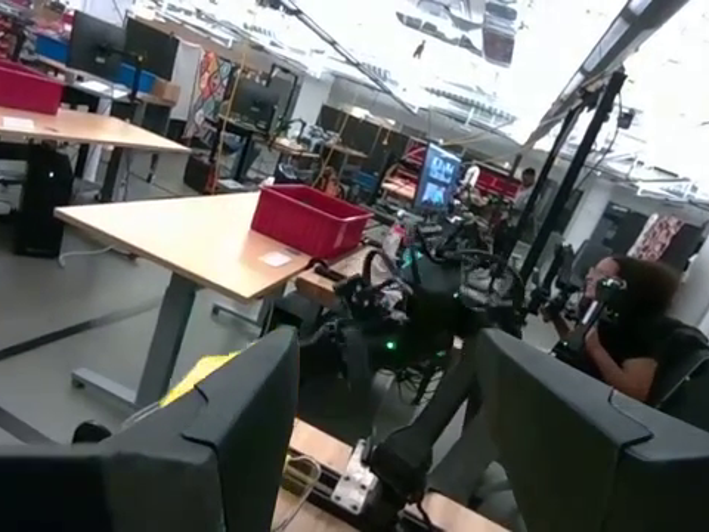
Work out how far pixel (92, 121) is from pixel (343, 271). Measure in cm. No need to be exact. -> About 234 cm
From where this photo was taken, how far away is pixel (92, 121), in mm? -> About 3258 mm
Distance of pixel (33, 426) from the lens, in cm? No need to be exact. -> About 178 cm
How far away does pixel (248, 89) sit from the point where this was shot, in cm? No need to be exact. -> About 521 cm
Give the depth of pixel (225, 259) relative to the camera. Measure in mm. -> About 1736 mm
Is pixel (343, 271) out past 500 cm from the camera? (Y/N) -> N
